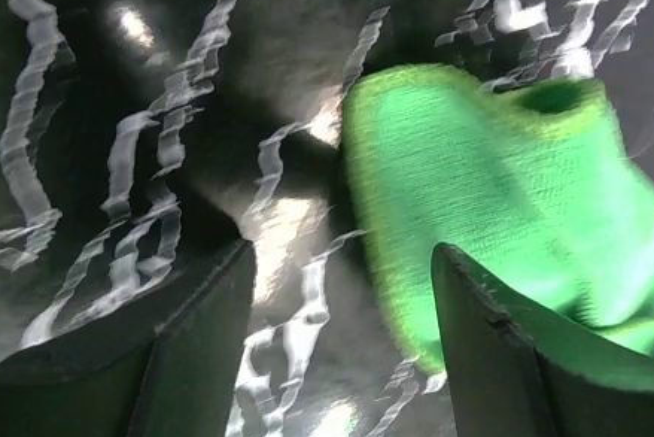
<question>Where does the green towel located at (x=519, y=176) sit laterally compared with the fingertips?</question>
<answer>right 4.6cm</answer>
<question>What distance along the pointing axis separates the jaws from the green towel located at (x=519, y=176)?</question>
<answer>1.5cm</answer>
